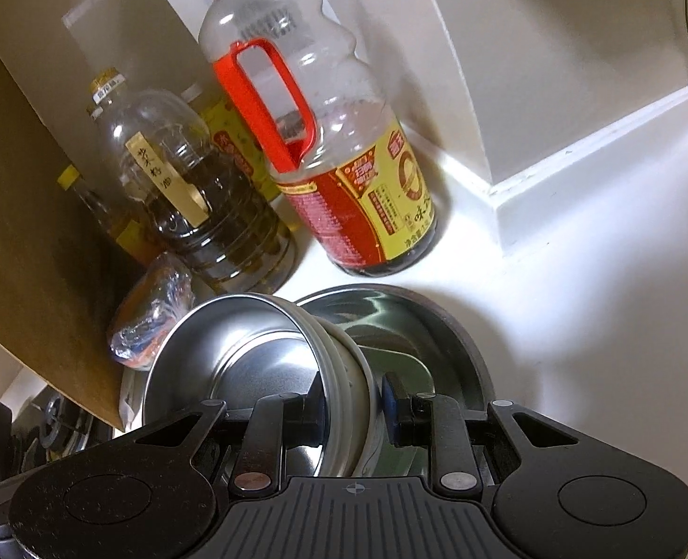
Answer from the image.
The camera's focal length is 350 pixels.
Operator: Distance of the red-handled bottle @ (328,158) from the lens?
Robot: ~23.2 cm.
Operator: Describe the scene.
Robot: A black two-jawed gripper is held over a pale counter, with its jaws around the rim of some stacked round bowls. Several plastic bottles holding dark or yellowish contents stand behind them, including one with a red handle. A brown panel runs along the left side, and the right side of the counter is mostly empty.
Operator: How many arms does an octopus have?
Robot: An octopus has eight arms.
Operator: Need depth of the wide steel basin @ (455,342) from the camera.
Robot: ~19.1 cm.
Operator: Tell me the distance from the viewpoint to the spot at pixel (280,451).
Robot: ~6.7 cm.
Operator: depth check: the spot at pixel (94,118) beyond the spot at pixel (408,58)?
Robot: Yes.
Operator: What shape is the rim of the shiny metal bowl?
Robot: Its rim is round.
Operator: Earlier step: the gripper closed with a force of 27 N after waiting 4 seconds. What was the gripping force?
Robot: The gripping force was 27 N.
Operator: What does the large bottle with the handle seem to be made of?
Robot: Plastic
